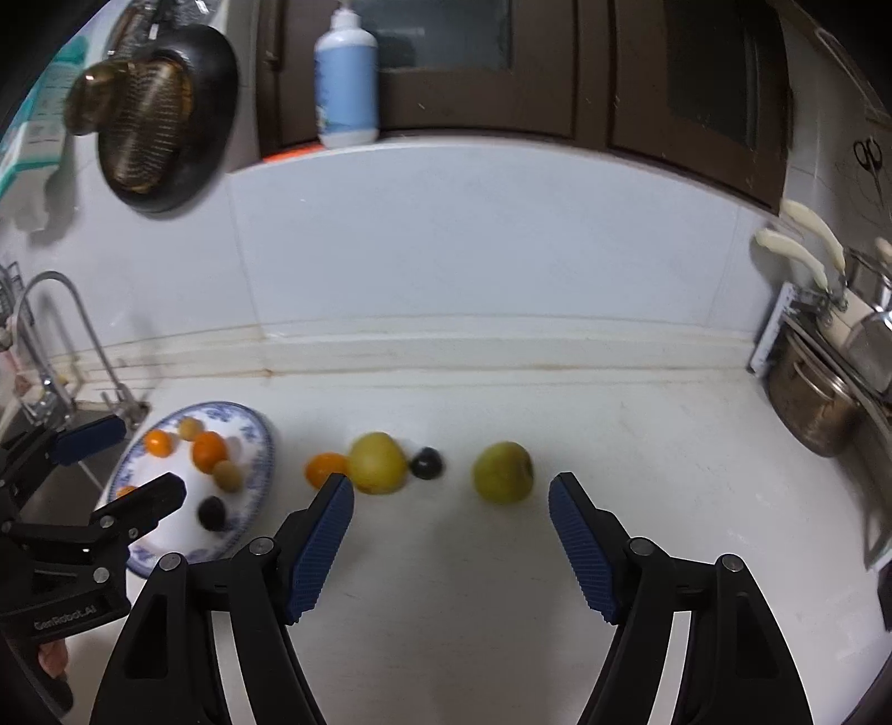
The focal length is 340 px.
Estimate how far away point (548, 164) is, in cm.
26.5
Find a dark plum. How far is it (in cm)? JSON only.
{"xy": [427, 462], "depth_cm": 27.0}
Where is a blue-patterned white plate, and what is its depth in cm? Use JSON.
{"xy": [257, 446], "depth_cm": 28.7}
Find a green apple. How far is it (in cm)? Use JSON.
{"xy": [503, 473], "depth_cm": 23.7}
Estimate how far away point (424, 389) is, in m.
0.372
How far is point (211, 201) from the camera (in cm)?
26.0
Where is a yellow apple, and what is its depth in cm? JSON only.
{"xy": [378, 463], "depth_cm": 24.5}
